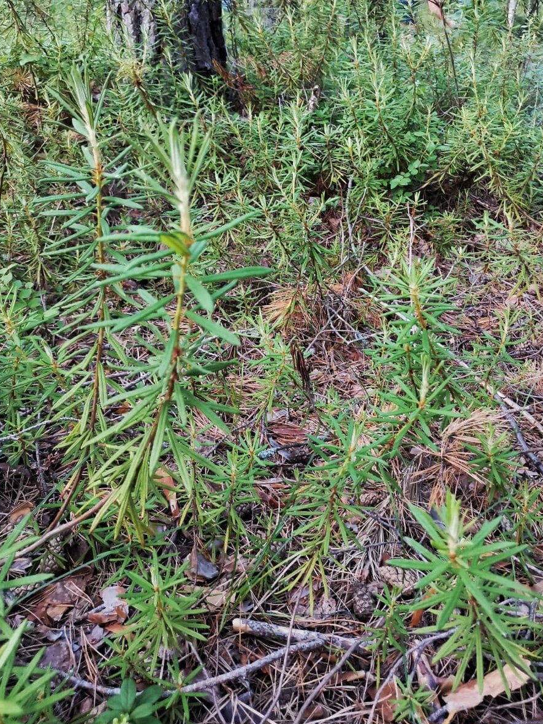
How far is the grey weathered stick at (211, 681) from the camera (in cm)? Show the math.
Endpoints: (59, 676), (323, 643)
Real size ≈ 20.6 cm
Size in pixels = √((323 - 59)² + (676 - 643)²) = 266 px
Focal length ≈ 670 px
Distance = focal length · real size / size in pixels = 670 · 20.6 / 266 = 51.9 cm
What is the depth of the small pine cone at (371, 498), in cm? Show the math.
Endpoints: (359, 500), (382, 498)
Real size ≈ 2.3 cm
Size in pixels = √((382 - 359)² + (500 - 498)²) = 23 px
Distance = focal length · real size / size in pixels = 670 · 2.3 / 23 = 67.0 cm
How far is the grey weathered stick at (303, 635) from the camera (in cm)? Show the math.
Endpoints: (232, 623), (354, 645)
Real size ≈ 10.2 cm
Size in pixels = √((354 - 232)² + (645 - 623)²) = 124 px
Distance = focal length · real size / size in pixels = 670 · 10.2 / 124 = 55.1 cm
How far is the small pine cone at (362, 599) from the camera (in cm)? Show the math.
Endpoints: (363, 584), (363, 617)
Real size ≈ 2.9 cm
Size in pixels = 617 - 584 = 33 px
Distance = focal length · real size / size in pixels = 670 · 2.9 / 33 = 58.9 cm
